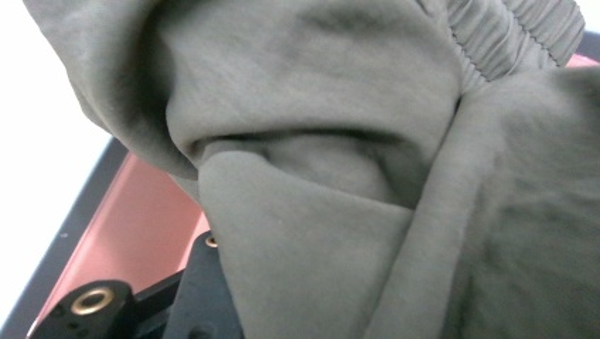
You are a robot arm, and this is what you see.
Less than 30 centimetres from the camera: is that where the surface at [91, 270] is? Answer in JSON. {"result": true}
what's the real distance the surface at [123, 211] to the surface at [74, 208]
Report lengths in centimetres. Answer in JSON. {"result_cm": 2.2}
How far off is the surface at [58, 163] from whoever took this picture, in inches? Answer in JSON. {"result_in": 8.4}
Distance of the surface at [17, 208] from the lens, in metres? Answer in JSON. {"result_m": 0.203}
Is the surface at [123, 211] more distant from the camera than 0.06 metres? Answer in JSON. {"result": true}
